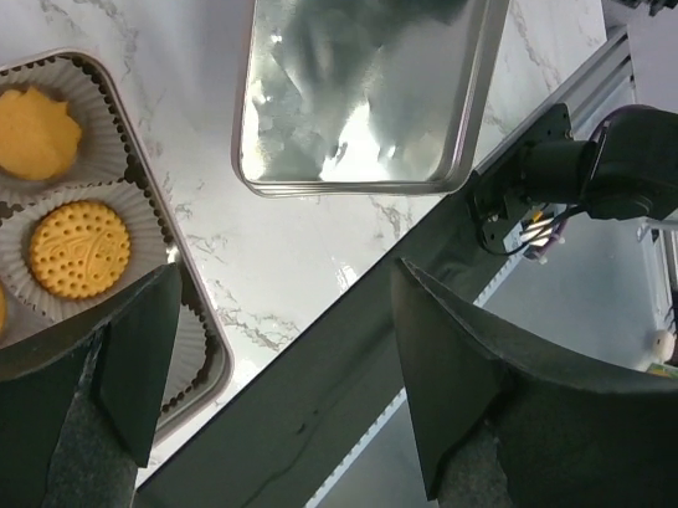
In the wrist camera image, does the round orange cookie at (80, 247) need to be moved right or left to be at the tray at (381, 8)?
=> right
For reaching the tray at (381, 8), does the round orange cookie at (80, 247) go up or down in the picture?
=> up
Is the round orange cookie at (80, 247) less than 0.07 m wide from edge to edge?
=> yes
